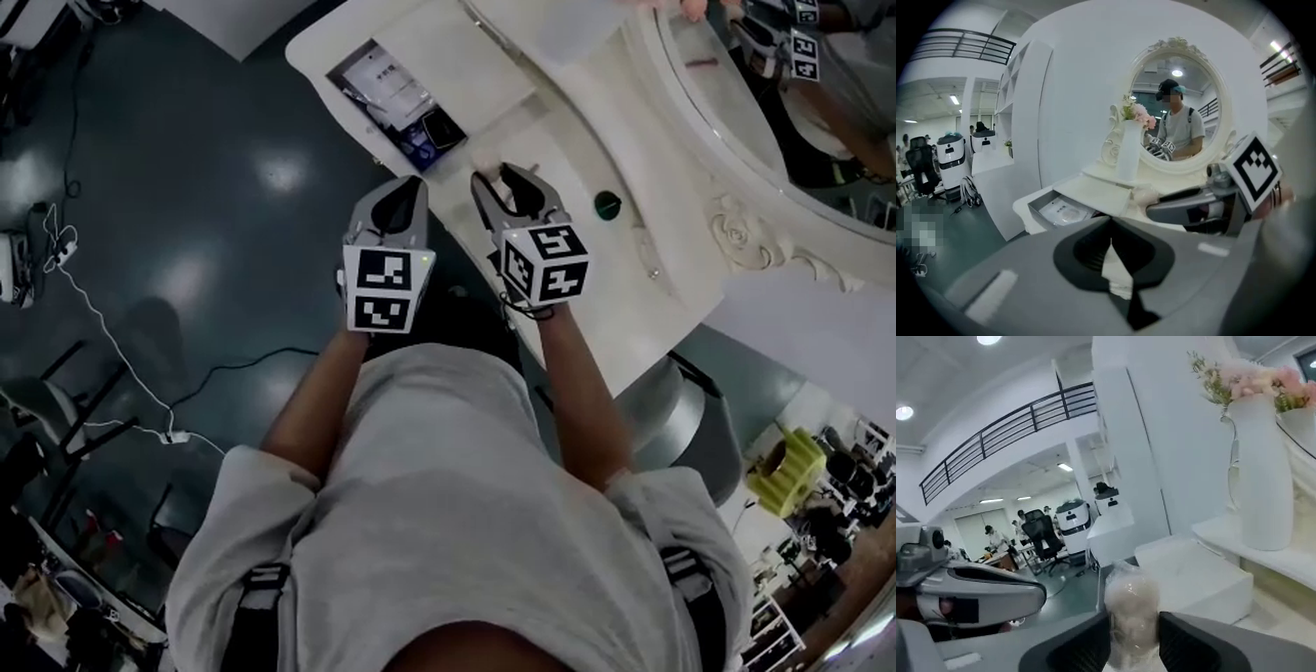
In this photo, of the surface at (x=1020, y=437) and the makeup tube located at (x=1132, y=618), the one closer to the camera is the makeup tube located at (x=1132, y=618).
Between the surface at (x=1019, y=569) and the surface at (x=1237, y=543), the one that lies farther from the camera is the surface at (x=1019, y=569).
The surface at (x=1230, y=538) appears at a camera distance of 244 mm.
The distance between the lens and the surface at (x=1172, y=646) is 63 mm.
